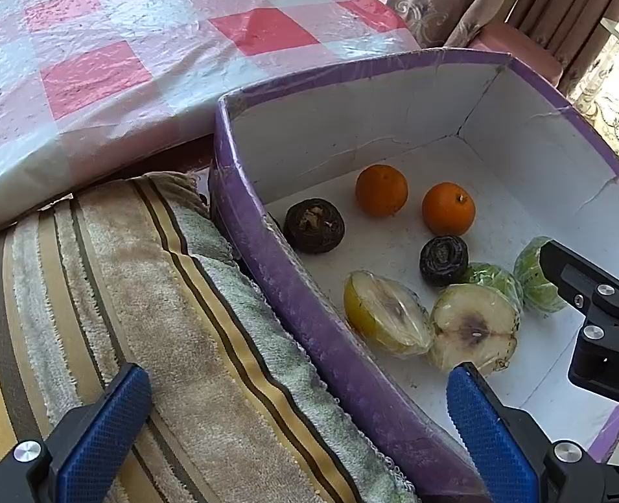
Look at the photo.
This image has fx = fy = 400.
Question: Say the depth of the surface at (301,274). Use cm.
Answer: 14.3

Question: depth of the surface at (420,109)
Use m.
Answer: 0.319

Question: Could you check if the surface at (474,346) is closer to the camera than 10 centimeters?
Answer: no

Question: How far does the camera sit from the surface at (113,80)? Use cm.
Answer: 18.2

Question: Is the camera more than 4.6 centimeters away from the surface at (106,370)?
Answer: yes

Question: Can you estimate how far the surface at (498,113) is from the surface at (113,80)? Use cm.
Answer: 34.4

